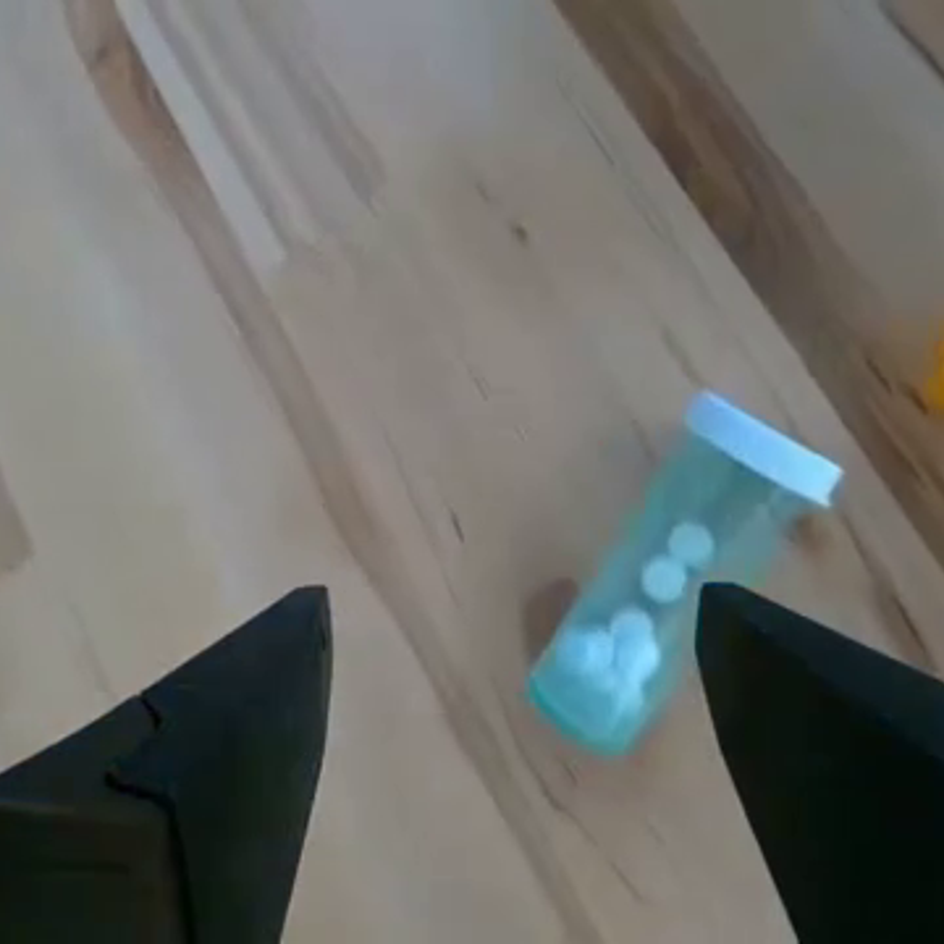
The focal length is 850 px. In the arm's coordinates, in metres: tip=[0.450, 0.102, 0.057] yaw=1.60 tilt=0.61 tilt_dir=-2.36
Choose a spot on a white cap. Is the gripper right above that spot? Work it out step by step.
White cap: at (759, 447)
Going straight down, the gripper lands at: (619, 594)
Gap right in the picture ≈ 0.026 m
Gap up in the picture ≈ 0.023 m
Picture right, in the arm's axes = (cos(yaw), sin(yaw)) = (cos(1.60), sin(1.60)) = (-0.029, 1.000)
Picture up, in the arm's axes = (-sin(yaw), cos(yaw)) = (-1.000, -0.029)
Move = gap right × picture right + gap up × picture up = 0.026 × (-0.029, 1.000) + 0.023 × (-1.000, -0.029) = (-0.024, 0.025) m
Goal = tip + move = (0.450, 0.102) + (-0.024, 0.025) = (0.426, 0.127) m
Distance to move = √((-0.024)² + 0.025²) = 0.035 m
Lined up (within 0.02 m)? 0.035 ≥ 0.02, so no
